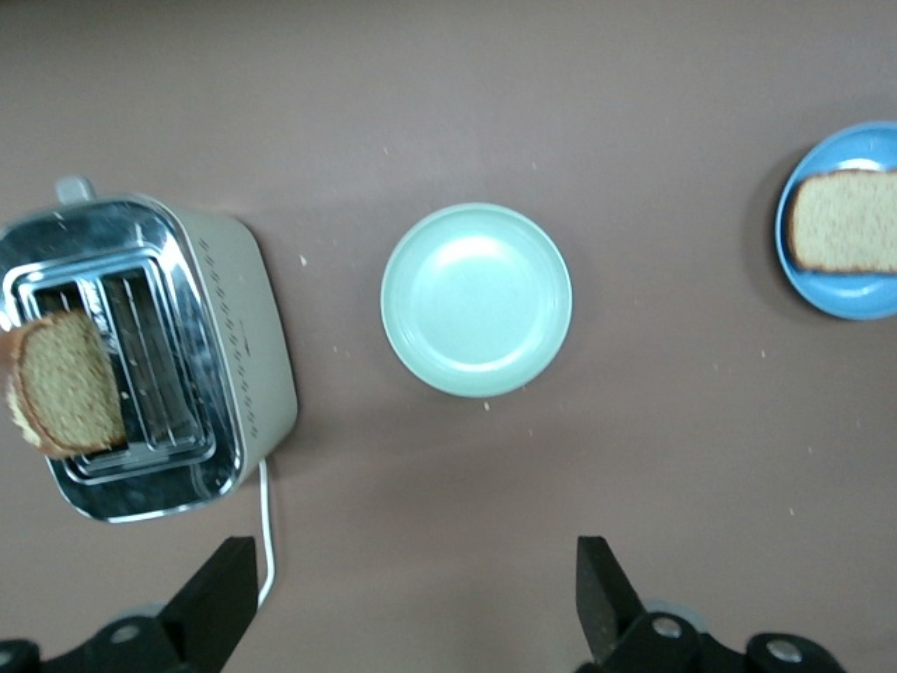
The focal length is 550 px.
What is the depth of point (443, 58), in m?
0.56
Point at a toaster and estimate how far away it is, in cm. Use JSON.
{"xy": [173, 286], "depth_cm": 40.1}
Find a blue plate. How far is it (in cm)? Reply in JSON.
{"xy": [866, 146], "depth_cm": 56.7}
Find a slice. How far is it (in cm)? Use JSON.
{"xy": [60, 386], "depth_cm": 38.9}
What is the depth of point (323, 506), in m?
0.62
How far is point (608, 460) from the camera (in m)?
0.61
